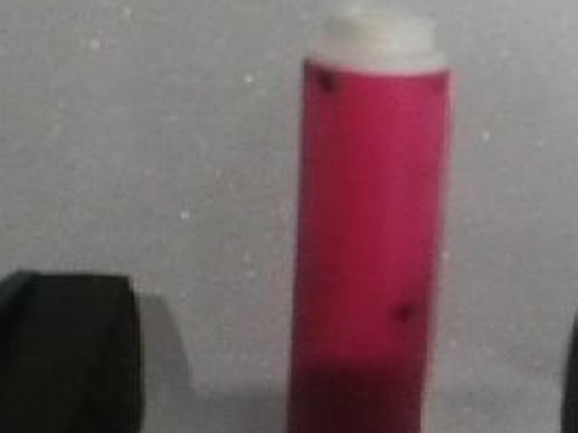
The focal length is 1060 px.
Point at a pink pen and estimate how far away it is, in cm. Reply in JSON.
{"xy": [363, 365], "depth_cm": 10.9}
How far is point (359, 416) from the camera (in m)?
0.110
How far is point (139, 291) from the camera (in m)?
0.123
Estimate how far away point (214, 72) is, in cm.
11.8
